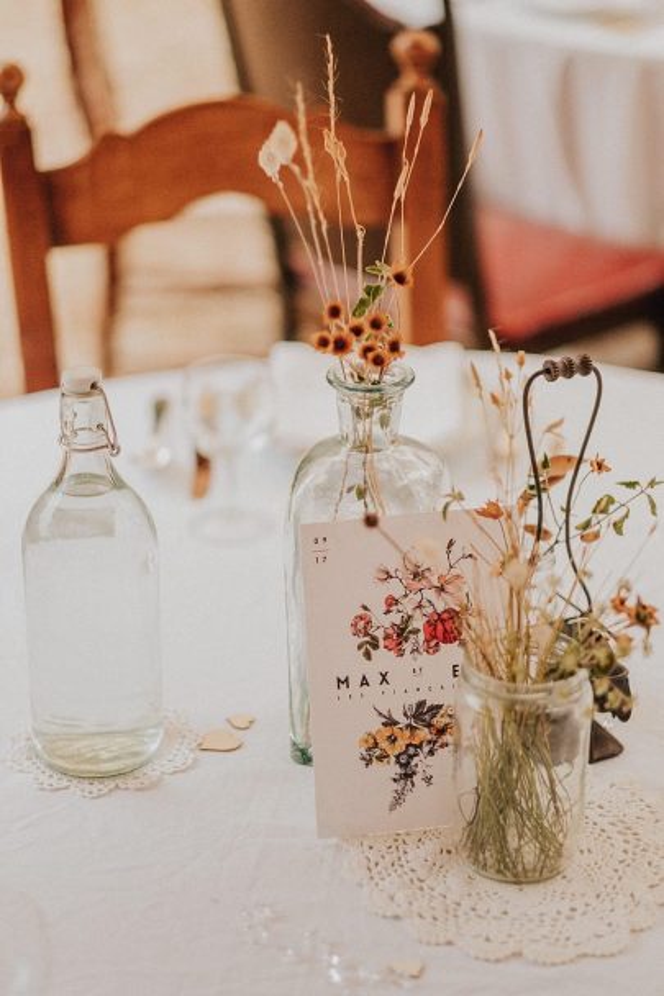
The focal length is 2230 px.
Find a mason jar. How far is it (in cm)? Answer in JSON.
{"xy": [520, 772], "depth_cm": 132.9}
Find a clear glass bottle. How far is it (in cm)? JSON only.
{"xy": [92, 600], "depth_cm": 147.2}
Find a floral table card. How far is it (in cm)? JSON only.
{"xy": [386, 665], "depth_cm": 139.8}
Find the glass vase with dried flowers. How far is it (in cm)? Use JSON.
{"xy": [358, 361], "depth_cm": 138.4}
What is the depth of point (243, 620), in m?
1.681
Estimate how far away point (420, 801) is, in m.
1.408
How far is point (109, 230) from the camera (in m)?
2.216
